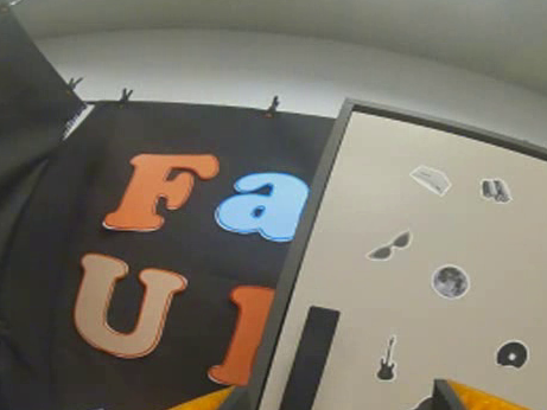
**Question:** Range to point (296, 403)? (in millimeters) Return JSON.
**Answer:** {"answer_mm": 363}

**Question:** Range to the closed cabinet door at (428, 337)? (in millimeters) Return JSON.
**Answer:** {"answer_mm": 387}

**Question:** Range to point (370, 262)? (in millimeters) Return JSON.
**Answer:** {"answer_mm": 433}

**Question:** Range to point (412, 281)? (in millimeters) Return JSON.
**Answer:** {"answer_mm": 418}

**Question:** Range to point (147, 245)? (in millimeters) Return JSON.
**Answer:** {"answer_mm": 954}

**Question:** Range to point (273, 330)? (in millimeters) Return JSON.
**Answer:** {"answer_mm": 409}

